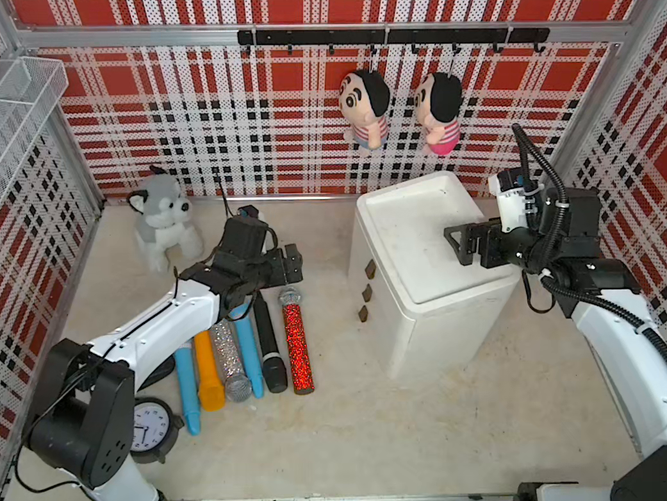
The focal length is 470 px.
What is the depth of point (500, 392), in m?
0.907
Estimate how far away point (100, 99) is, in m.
1.046
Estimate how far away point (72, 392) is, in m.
0.507
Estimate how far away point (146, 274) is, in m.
1.087
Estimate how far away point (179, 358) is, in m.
0.918
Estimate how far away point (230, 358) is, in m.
0.912
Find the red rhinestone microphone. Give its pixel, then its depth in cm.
(298, 355), 92.5 cm
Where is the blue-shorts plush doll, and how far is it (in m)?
(364, 97), 0.928 m
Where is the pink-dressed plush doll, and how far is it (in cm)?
(438, 95), 95.5 cm
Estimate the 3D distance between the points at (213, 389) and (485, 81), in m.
0.858
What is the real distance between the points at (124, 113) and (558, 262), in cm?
93.2
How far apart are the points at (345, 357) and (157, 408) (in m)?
0.372
